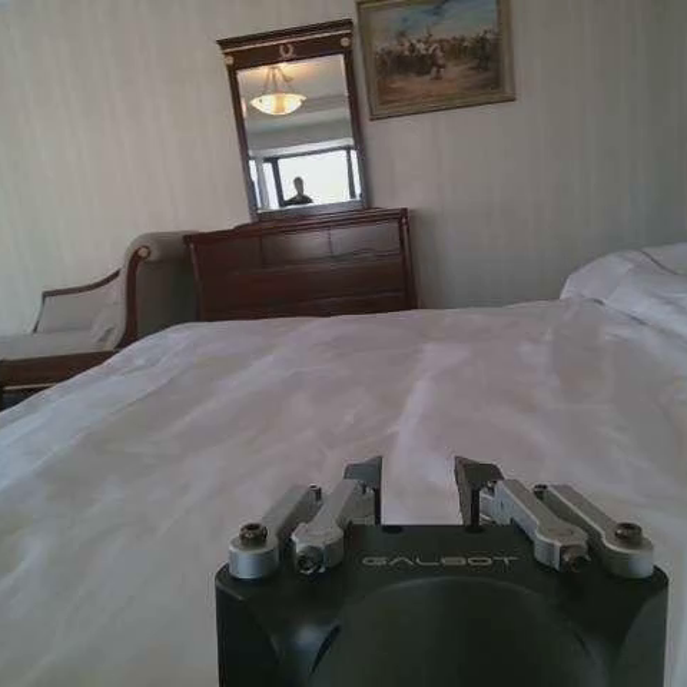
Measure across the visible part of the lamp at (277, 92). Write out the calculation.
Real span ≈ 22.6 cm
Opposite edges: (263, 85), (300, 104)
Span in the image = √((300 − 263)² + (104 − 85)²) = 42 px
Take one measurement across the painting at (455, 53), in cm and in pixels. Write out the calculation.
Real span ≈ 76.8 cm
Opposite edges: (365, 59), (510, 50)
Span in the image = √((510 − 365)² + (59 − 50)²) = 145 px
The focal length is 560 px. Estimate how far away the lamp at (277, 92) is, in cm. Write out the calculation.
Depth = focal length × real span / span in the image = 560 × 22.6 / 42 = 301.3 cm
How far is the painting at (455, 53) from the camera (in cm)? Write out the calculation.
Depth = focal length × real span / span in the image = 560 × 76.8 / 145 = 296.6 cm
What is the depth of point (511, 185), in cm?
310.1
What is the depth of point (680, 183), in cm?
301.8
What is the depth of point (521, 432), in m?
0.521
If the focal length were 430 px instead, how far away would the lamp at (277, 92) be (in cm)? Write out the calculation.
Depth = focal length × real span / span in the image = 430 × 22.6 / 42 = 231.4 cm
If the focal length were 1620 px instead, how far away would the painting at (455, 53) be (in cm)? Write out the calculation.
Depth = focal length × real span / span in the image = 1620 × 76.8 / 145 = 858.0 cm
